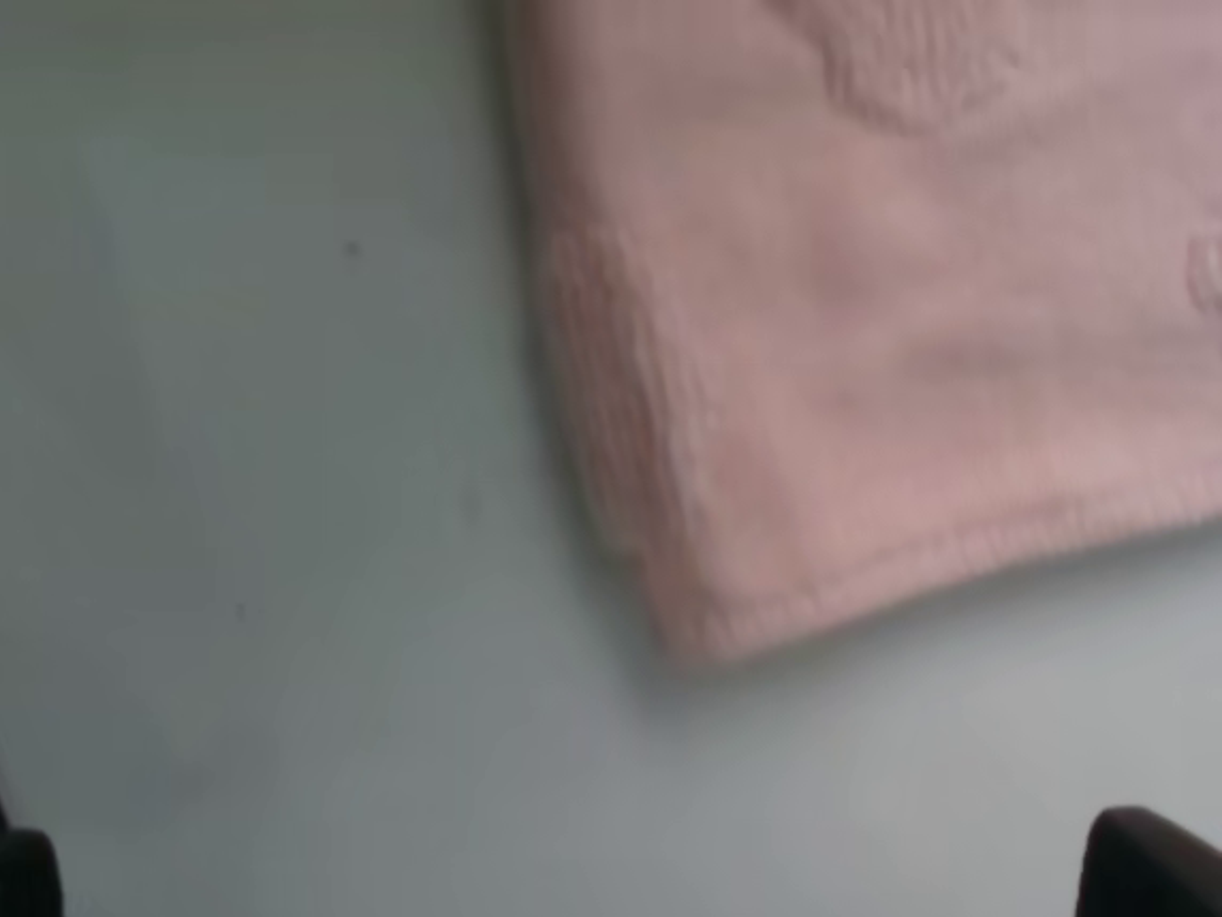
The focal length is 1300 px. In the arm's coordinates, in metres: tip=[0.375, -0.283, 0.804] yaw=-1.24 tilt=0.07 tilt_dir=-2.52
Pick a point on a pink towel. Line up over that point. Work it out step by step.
Pink towel: at (883, 255)
Where the gripper would land: (542, 561)
Offset right in the image: about 0.039 m
Offset up in the image: about 0.040 m
Image right, in the arm's axes = (cos(yaw), sin(yaw)) = (cos(-1.24), sin(-1.24)) = (0.325, -0.946)
Image up, in the arm's axes = (-sin(yaw), cos(yaw)) = (0.946, 0.325)
Move = offset right * image right + offset up * image up = 0.039 * (0.325, -0.946) + 0.040 * (0.946, 0.325) = (0.051, -0.024) m
Target = tip + move = (0.375, -0.283) + (0.051, -0.024) = (0.426, -0.307) m
Length of the move = sqrt(0.051^2 + (-0.024)^2) = 0.056 m
Lined up already (within 0.02 m)? 0.056 >= 0.02, so no
